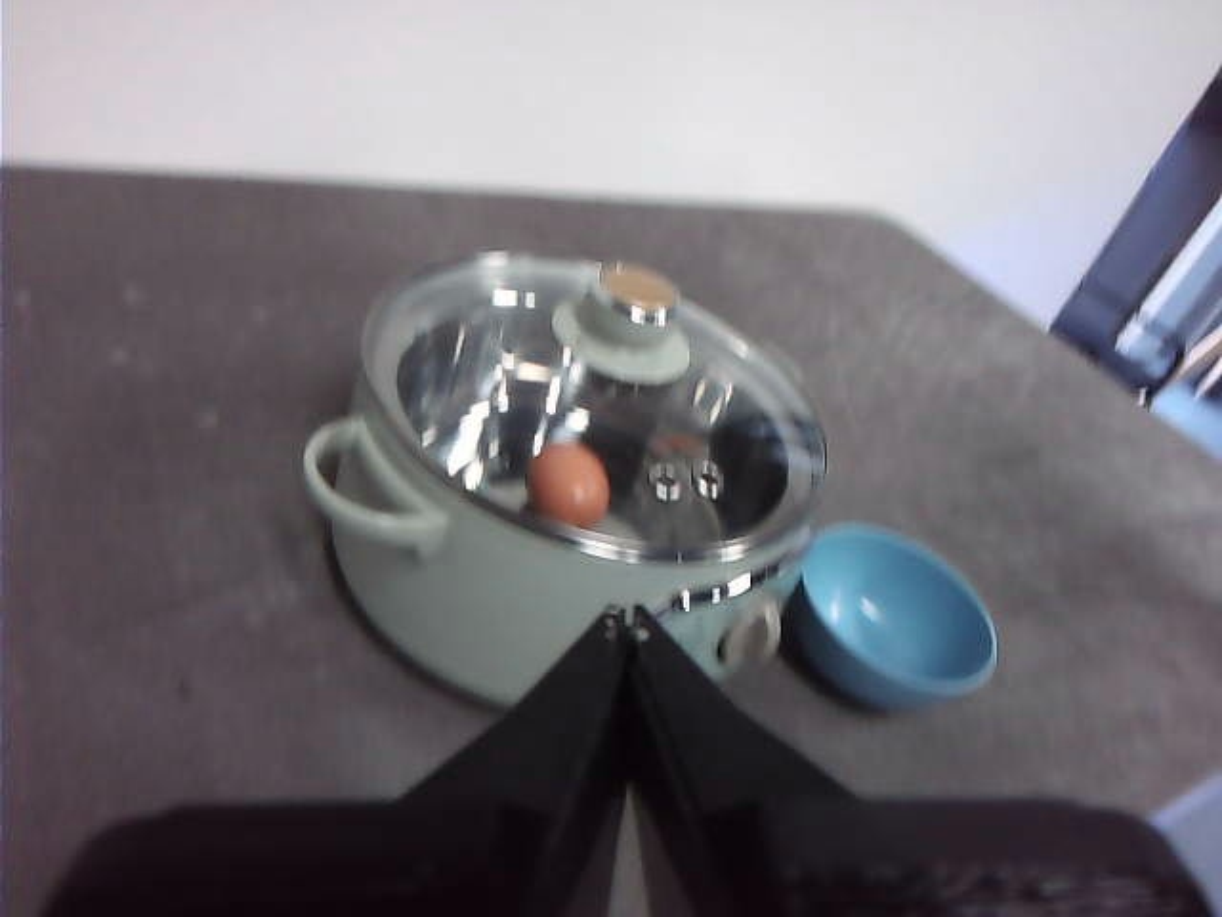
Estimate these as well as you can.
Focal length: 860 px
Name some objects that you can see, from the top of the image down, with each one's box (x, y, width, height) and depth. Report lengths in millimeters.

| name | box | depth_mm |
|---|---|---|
| glass pot lid | [363, 252, 462, 310] | 528 |
| pale green cooking pot | [304, 252, 521, 451] | 526 |
| brown egg | [527, 443, 84, 84] | 460 |
| blue bowl | [794, 523, 203, 188] | 543 |

